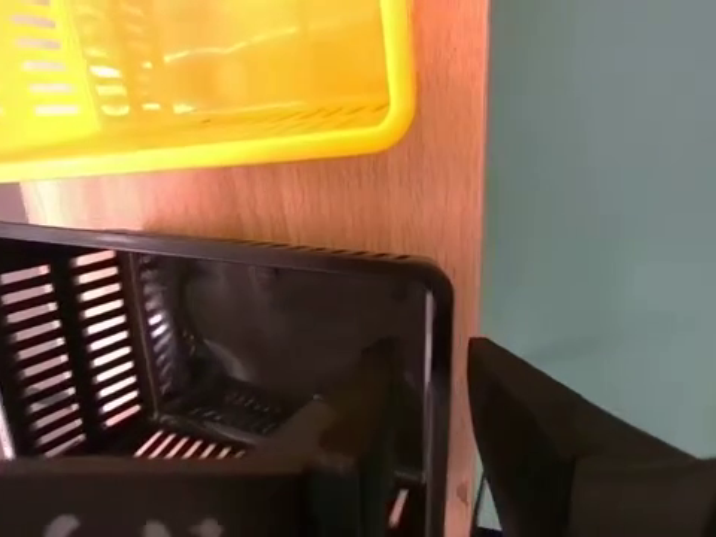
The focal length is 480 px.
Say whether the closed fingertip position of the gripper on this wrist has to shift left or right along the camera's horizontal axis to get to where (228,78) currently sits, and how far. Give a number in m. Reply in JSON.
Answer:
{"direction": "left", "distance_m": 0.062}

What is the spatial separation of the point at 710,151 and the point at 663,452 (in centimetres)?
25.2

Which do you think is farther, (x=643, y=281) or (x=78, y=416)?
(x=643, y=281)

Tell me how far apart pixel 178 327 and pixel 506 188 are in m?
0.196

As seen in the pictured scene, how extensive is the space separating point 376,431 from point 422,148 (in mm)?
106

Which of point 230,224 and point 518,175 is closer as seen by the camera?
point 230,224

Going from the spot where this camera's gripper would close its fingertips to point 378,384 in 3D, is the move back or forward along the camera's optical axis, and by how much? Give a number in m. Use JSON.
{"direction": "back", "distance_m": 0.030}

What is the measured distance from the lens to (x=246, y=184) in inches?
6.10

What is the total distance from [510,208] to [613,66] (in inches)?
3.63

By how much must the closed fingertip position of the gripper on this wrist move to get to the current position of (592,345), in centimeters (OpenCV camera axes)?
(12.9, 2.7, 18.2)

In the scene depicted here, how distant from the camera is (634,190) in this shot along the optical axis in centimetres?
26.0

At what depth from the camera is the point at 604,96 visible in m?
0.254

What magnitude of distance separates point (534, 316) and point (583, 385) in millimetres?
55

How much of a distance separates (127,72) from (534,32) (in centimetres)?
20.4

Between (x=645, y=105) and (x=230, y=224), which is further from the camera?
(x=645, y=105)

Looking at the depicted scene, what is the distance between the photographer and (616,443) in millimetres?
58

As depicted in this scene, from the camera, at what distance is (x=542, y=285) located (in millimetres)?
293

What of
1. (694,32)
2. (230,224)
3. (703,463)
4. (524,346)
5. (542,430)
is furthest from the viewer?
(524,346)

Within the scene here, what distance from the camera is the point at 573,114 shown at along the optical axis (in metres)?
0.262

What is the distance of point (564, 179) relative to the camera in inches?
10.72

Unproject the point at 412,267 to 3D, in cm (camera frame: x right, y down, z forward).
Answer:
(1.4, 0.0, 12.4)

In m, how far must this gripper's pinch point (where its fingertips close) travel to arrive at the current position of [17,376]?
0.153

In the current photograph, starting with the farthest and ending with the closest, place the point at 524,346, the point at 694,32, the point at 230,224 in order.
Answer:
1. the point at 524,346
2. the point at 694,32
3. the point at 230,224

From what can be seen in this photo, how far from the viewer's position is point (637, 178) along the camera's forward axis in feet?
0.846

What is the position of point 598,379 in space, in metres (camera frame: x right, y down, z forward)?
(0.152, 0.070, 0.294)

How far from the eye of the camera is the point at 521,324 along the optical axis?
0.997ft

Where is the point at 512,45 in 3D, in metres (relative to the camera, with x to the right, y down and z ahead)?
(0.086, -0.124, 0.264)
